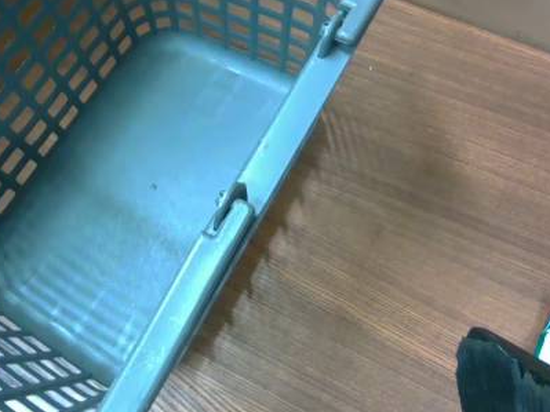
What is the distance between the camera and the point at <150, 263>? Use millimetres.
In this image, the depth of the point at <150, 263> is roughly 434 mm.
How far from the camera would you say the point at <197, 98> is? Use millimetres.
The distance from the camera to the point at <197, 98> comes out to 491 mm.
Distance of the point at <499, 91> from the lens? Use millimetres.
The camera is separated from the point at <499, 91> by 528 mm.
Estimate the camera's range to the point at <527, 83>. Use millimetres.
The point at <527, 83> lies at roughly 531 mm from the camera.
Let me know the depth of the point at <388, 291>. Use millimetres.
The point at <388, 291> has a depth from the camera of 449 mm.
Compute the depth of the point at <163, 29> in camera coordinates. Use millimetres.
From the lens, the point at <163, 29> is about 500 mm away.
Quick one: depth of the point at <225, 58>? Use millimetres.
The distance from the camera to the point at <225, 58> is 502 mm.
